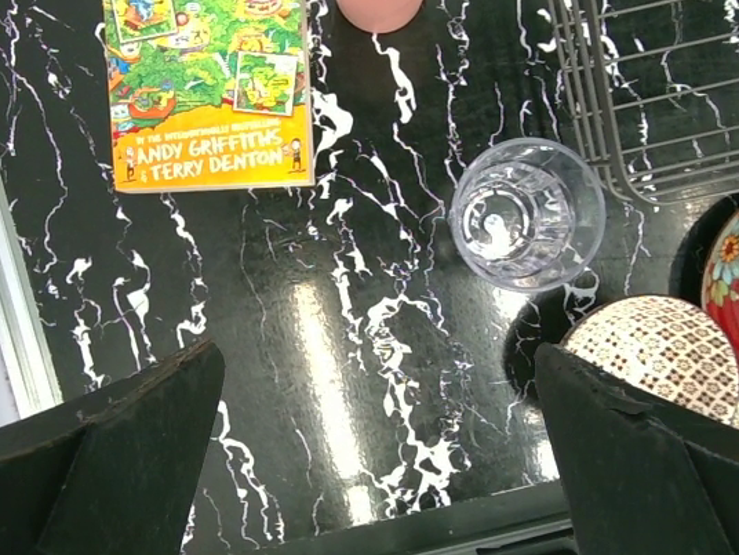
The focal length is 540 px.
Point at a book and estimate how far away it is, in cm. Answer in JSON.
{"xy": [203, 20], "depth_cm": 34.7}
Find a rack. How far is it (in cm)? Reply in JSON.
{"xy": [691, 47], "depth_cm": 37.3}
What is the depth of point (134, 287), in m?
0.381
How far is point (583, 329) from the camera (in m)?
0.322
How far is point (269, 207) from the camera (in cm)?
37.8
